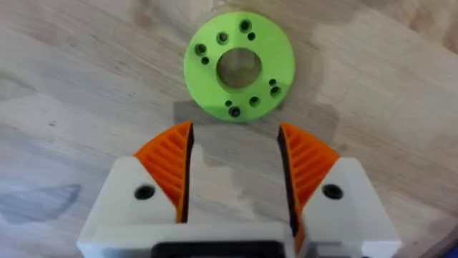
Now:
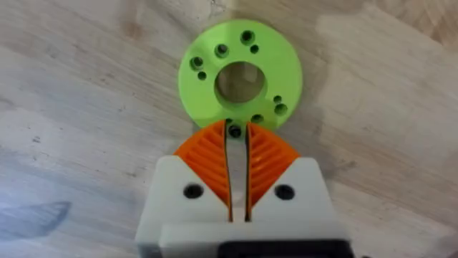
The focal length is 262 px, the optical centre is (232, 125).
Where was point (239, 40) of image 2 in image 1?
[238, 29]
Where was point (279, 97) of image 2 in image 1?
[274, 81]
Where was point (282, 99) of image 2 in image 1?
[276, 82]
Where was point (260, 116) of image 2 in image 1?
[257, 98]
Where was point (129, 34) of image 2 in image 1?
[141, 24]
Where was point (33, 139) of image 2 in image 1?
[49, 123]
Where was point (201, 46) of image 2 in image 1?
[204, 34]
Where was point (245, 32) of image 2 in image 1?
[243, 22]
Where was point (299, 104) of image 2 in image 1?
[292, 88]
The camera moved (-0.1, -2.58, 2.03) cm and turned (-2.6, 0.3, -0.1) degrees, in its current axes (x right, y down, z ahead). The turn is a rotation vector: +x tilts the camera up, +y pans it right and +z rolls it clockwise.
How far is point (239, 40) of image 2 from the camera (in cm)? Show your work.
Same point in image 1: (238, 29)
Lens distortion: small
With the camera's turn undone = (238, 29) rotated by (2.6, -0.3, 0.1) degrees = (237, 15)
Shift in y = 15 - 40 = -25 px
Pixels from centre = 15 - 125 = -110 px
Depth = (focal length * move down - pixels from centre * move ahead) / shift = (262 * (-2.58) - (-110) * 2.03) / (-25) = (-675.96 - (-223.3)) / (-25) = -452.66 / (-25) = 18.1 cm
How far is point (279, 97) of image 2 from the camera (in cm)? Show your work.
Same point in image 1: (274, 81)
Lens distortion: small
With the camera's turn undone = (274, 81) rotated by (2.6, -0.3, 0.1) degrees = (273, 69)
Shift in y = 69 - 97 = -28 px
Pixels from centre = 69 - 125 = -56 px
Depth = (focal length * move down - pixels from centre * move ahead) / shift = (262 * (-2.58) - (-56) * 2.03) / (-28) = (-675.96 - (-113.68)) / (-28) = -562.28 / (-28) = 20.1 cm
